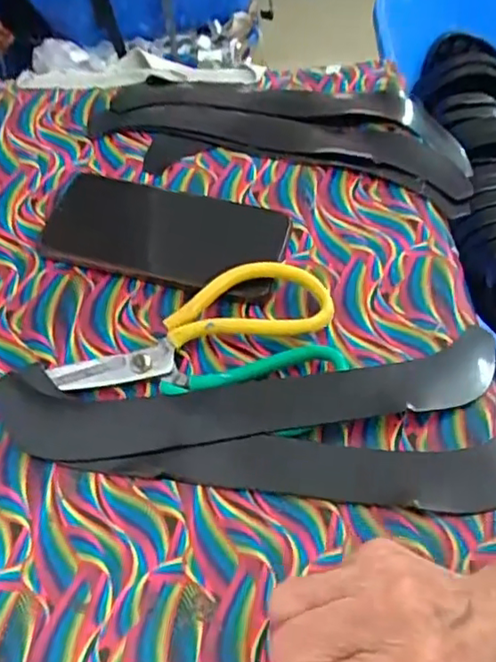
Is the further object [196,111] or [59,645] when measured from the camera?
[196,111]

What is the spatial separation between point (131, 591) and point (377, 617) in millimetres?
139

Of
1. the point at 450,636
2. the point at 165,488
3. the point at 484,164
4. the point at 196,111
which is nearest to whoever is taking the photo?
the point at 450,636

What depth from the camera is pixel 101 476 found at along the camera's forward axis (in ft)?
1.105

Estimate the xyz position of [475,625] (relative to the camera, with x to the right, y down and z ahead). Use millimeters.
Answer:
(84, 109, 220)

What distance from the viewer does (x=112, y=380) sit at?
1.192 feet

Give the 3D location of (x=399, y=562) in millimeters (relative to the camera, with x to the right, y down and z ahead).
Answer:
(59, 90, 235)

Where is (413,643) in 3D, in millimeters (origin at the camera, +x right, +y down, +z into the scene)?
(56, 106, 203)

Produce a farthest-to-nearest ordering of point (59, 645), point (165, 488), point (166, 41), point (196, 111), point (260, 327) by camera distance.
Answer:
point (166, 41), point (196, 111), point (260, 327), point (165, 488), point (59, 645)

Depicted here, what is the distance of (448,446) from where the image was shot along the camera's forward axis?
0.346 metres

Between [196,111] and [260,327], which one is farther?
[196,111]

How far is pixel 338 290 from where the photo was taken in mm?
406

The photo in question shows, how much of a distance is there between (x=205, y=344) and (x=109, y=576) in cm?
14.1

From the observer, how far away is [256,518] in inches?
12.70

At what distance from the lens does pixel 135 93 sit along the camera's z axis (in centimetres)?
53.0

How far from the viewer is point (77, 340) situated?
1.286 feet

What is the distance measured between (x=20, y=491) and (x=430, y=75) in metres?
0.728

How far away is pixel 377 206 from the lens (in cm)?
44.3

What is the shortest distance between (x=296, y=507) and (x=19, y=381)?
0.181 metres

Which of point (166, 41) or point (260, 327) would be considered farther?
point (166, 41)

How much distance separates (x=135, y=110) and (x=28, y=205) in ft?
0.410

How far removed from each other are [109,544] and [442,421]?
0.636 ft

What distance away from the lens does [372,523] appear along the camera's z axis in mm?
318
